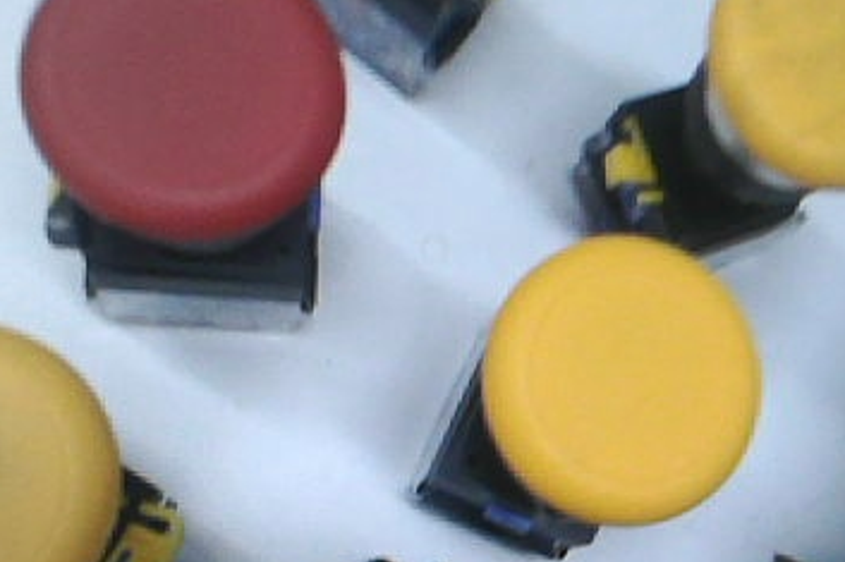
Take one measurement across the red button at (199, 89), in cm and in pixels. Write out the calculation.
Real size ≈ 3.8 cm
Opposite edges: (22, 89), (343, 89)
Size in the image = 343 - 22 = 321 px
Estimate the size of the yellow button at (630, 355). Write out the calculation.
Real size ≈ 3.8 cm
Opposite edges: (577, 515), (667, 245)
Size in the image = sqrt((667 - 577)^2 + (515 - 245)^2) = 285 px
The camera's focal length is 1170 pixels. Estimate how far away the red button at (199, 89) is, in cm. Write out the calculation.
Distance = focal length * real size / size in the image = 1170 * 3.8 / 321 = 13.9 cm
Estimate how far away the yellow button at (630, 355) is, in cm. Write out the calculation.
Distance = focal length * real size / size in the image = 1170 * 3.8 / 285 = 15.6 cm
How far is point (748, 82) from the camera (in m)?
0.166
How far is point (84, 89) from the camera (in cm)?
14.1
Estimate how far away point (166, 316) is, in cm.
20.3
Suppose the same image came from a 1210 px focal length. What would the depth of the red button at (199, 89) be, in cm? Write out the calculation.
Distance = focal length * real size / size in the image = 1210 * 3.8 / 321 = 14.3 cm
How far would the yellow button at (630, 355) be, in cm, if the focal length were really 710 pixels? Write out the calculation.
Distance = focal length * real size / size in the image = 710 * 3.8 / 285 = 9.5 cm
